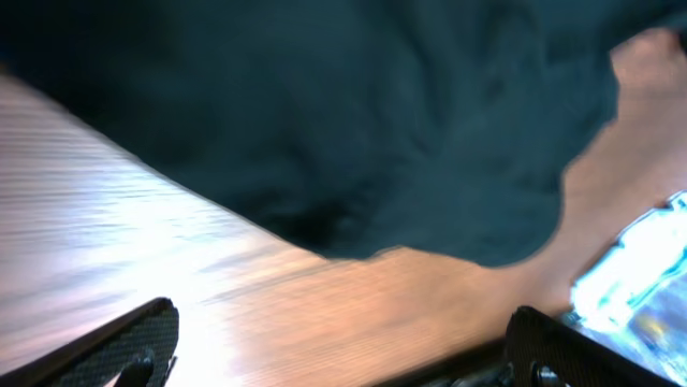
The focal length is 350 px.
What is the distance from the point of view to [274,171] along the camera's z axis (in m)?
0.151

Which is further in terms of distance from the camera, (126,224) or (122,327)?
(126,224)

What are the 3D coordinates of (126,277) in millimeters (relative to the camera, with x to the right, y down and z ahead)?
(-93, 35, 147)

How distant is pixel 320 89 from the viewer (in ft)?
0.460

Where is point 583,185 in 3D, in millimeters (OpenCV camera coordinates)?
(200, -8, 290)

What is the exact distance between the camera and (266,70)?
0.417 feet

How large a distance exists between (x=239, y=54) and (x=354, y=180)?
0.080 metres

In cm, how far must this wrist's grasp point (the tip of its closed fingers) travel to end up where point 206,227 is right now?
8.4

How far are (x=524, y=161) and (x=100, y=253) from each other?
23.9 centimetres

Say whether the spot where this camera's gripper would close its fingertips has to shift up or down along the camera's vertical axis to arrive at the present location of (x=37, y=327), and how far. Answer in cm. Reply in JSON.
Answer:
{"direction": "down", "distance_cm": 2.1}

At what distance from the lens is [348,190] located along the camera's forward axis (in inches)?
6.93

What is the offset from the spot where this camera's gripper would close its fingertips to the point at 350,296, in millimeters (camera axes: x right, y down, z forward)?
(5, 32, 131)

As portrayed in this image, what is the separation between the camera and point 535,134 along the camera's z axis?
0.721 ft

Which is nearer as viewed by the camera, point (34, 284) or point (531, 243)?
point (34, 284)

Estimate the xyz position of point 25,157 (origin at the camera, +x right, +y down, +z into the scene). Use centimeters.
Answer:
(-10.1, -1.2, 10.9)

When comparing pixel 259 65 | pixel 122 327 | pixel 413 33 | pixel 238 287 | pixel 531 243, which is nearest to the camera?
pixel 122 327

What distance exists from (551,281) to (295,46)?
1.254 feet

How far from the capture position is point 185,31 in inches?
4.31

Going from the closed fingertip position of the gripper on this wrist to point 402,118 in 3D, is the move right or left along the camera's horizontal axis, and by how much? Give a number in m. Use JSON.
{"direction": "right", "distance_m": 0.028}

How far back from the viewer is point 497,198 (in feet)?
0.787

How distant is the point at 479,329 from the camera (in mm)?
358

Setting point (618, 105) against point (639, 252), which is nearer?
point (618, 105)

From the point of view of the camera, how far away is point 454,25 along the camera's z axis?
0.152m

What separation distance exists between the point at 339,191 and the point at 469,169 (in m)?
0.086

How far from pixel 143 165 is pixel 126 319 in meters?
0.067

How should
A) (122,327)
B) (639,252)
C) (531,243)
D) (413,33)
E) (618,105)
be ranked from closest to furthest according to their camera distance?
(122,327) → (413,33) → (618,105) → (531,243) → (639,252)

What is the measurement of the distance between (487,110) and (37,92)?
19.1 cm
